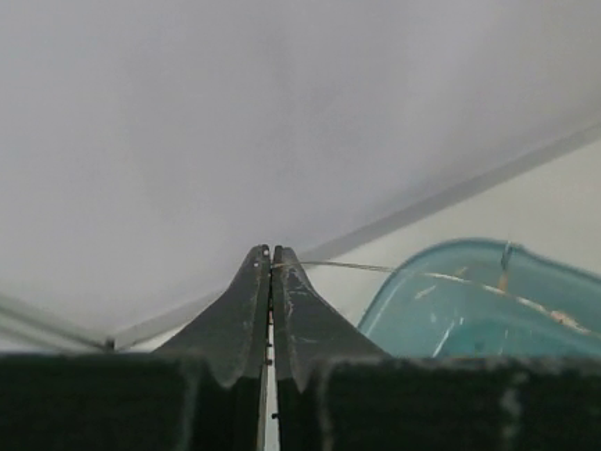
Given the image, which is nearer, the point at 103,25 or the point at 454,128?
the point at 103,25

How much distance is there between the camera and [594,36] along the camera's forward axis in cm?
42.0

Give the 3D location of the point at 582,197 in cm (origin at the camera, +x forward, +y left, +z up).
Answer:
(47.8, -24.5, 2.5)

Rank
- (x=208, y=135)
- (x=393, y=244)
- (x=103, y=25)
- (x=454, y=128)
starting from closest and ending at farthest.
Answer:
(x=103, y=25)
(x=208, y=135)
(x=454, y=128)
(x=393, y=244)

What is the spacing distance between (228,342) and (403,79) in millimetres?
375

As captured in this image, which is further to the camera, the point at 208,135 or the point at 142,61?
the point at 208,135

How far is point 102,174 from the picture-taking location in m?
0.450

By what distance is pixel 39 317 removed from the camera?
0.615 m

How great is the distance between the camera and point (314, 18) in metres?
0.363

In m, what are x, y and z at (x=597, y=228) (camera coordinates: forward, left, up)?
(0.460, -0.248, -0.002)

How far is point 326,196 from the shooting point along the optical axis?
53.0cm

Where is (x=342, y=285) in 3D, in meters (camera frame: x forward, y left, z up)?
(0.559, -0.042, -0.060)

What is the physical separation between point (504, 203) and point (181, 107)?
1.011 feet

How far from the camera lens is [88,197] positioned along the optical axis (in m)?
0.472

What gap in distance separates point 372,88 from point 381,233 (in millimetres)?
186

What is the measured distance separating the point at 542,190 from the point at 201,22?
0.338 meters

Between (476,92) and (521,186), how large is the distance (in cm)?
11.5

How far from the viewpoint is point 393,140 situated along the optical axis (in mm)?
480

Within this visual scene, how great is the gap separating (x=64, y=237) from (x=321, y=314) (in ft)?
1.557

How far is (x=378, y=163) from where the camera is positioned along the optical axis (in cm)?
50.0

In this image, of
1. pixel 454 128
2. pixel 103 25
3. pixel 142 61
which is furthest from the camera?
pixel 454 128

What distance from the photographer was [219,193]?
1.633 feet

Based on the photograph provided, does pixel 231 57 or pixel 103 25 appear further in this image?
pixel 231 57
